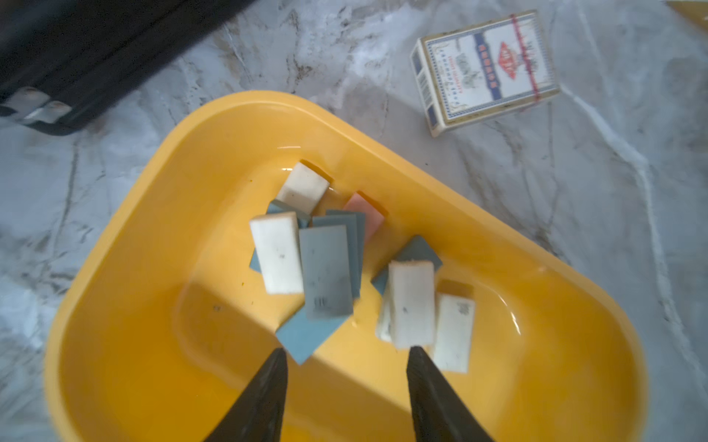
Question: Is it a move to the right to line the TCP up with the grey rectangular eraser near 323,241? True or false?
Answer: False.

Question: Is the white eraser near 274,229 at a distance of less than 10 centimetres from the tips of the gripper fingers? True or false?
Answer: True.

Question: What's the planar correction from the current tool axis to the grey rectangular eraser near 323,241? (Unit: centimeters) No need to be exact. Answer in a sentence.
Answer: You'd move 1 centimetre to the left and 2 centimetres up.

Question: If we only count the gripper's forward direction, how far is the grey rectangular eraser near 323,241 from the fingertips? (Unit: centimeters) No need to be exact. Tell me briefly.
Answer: Something like 5 centimetres.

